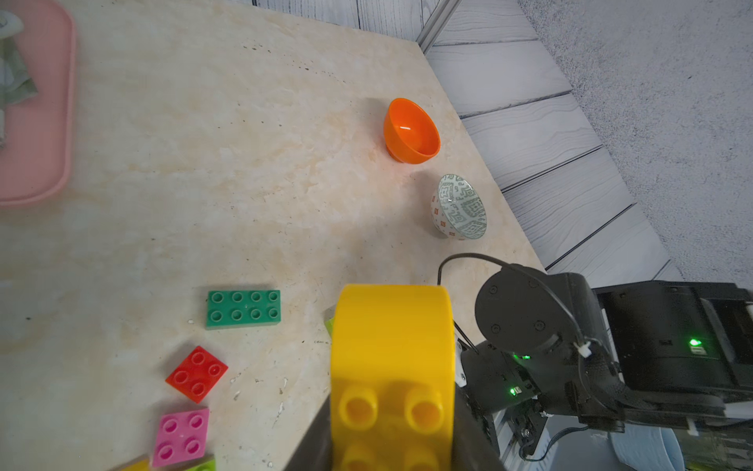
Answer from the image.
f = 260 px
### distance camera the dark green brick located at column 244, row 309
The dark green brick located at column 244, row 309 sits about 24.8 centimeters away.

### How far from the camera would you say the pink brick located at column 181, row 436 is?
19.9 centimeters.

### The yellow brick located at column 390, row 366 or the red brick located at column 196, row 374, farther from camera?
My answer is the red brick.

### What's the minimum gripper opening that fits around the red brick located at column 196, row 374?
Looks like 3.1 centimeters.

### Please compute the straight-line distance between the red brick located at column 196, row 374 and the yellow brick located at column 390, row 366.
roughly 22.8 centimeters

